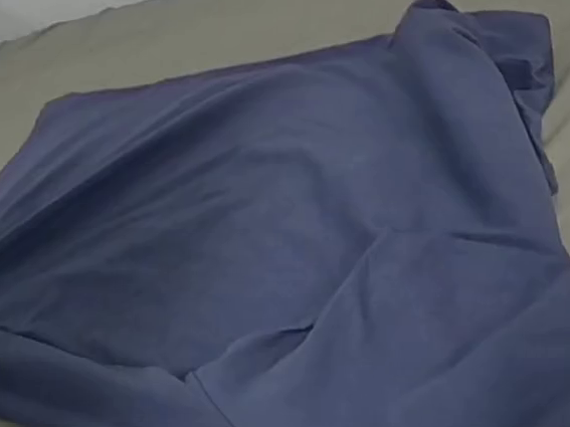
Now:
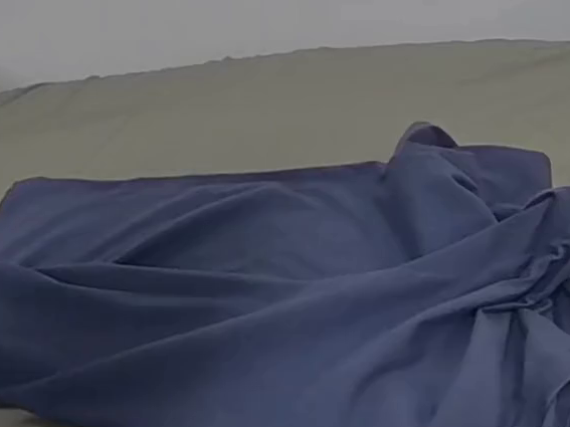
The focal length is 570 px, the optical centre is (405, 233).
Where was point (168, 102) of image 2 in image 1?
[185, 17]
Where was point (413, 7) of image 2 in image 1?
out of view
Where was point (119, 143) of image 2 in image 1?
[142, 56]
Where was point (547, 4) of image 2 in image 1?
out of view
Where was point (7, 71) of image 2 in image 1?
[24, 18]
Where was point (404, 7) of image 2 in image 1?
out of view
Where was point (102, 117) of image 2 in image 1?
[123, 39]
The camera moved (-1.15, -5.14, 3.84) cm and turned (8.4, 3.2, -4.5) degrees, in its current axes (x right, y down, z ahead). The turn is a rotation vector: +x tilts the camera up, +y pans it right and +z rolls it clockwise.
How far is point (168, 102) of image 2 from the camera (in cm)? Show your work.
Same point in image 1: (185, 17)
Lens distortion: too large to triangulate
Depth ≈ 87.1 cm
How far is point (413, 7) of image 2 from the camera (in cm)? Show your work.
Same point in image 1: out of view, so can't triangulate
Depth ≈ 112.9 cm
